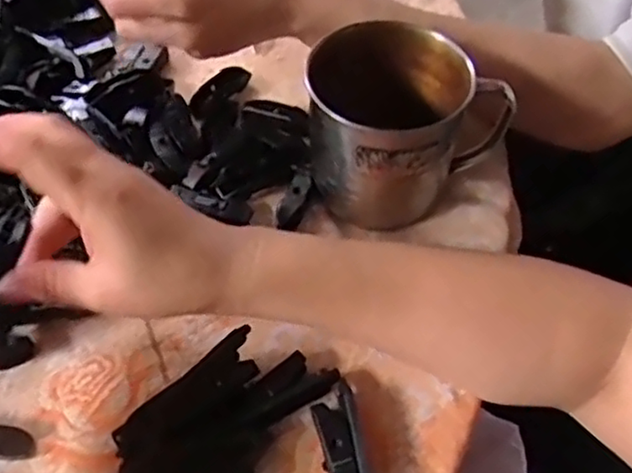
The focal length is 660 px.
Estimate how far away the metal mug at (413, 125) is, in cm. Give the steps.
Opposite edges: (309, 109), (517, 109)
True size ≈ 12.7 cm
Apparent size = 517 − 309 = 208 px
Depth = focal length × true size ÷ apparent size = 660 × 12.7 ÷ 208 = 40.3 cm
